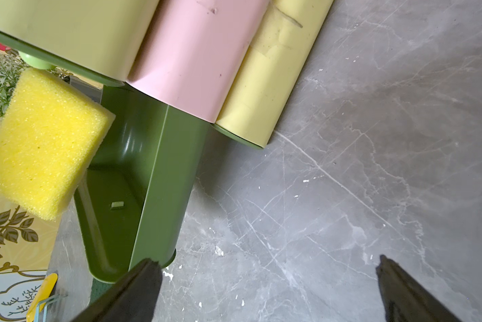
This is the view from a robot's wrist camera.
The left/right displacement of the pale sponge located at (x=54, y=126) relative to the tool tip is 6.7 inches to the left.
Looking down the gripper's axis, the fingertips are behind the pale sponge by 4.2 inches.
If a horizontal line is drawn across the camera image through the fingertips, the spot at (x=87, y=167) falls above it.
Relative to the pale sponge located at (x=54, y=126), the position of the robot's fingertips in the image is lower.
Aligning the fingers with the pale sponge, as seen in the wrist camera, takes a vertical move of 0.6 inches up.
